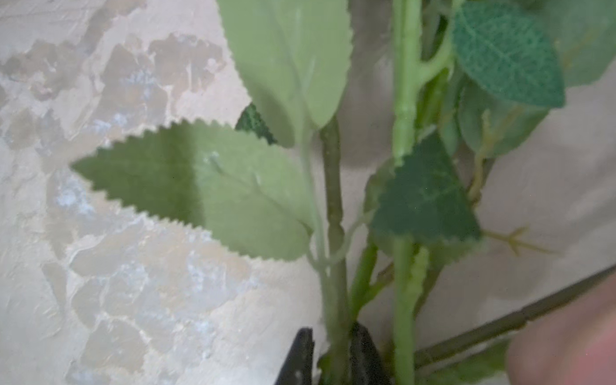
How far back from the lens is the spot at pixel (480, 205)? Roughly is fine. Tell me briefly.
About 98 mm from the camera.
Looking at this photo, what's the depth of the spot at pixel (37, 266)? Roughly is fine. Tell me briefly.
Around 145 mm.
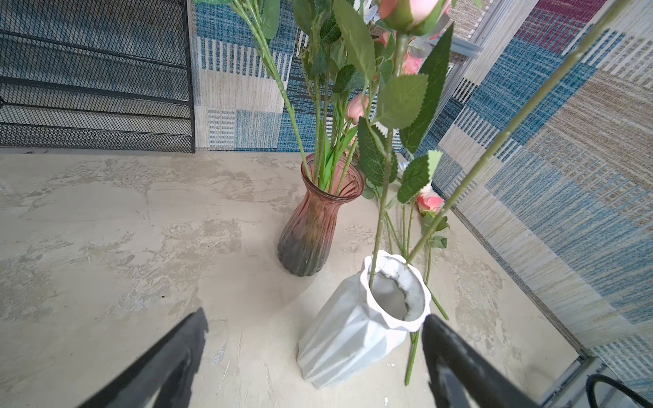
How far back from the lens is the spot at pixel (52, 154)? Roughly is fine. Tell me briefly.
About 483 mm from the camera.
Looking at this photo, what's the depth of the spot at pixel (454, 115)? Roughly is fine. Tell me briefly.
Around 793 mm.
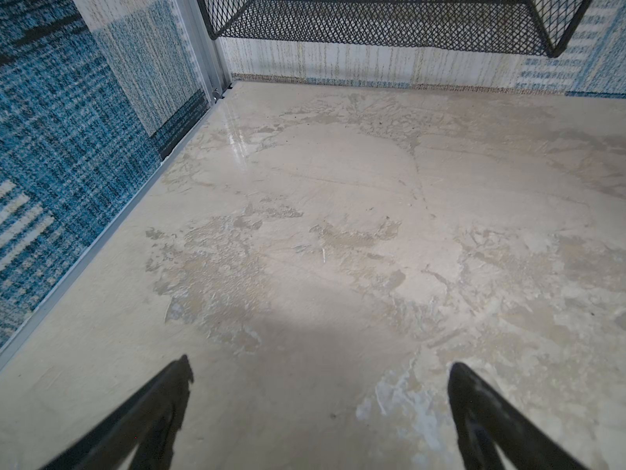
How far back from the lens is the spot at pixel (278, 97)? Roughly is fine. Tell me briefly.
About 357 mm from the camera.
Looking at this photo, what's the depth of the spot at pixel (194, 80)? Roughly is fine. Tell me briefly.
Around 403 mm.
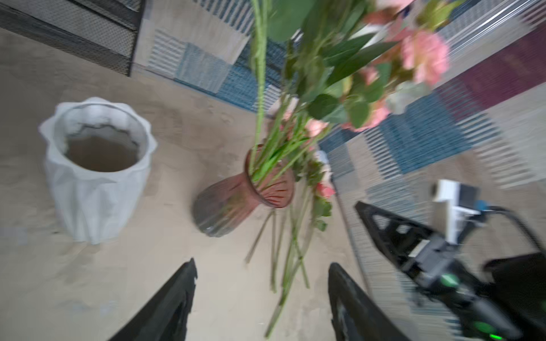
How far back from the lens is the spot at pixel (396, 221)? Roughly is fine. Tell me briefly.
About 262 mm from the camera.
Looking at this photo, what's the depth of the spot at pixel (397, 276)? Roughly is fine. Tell me briefly.
Around 658 mm.
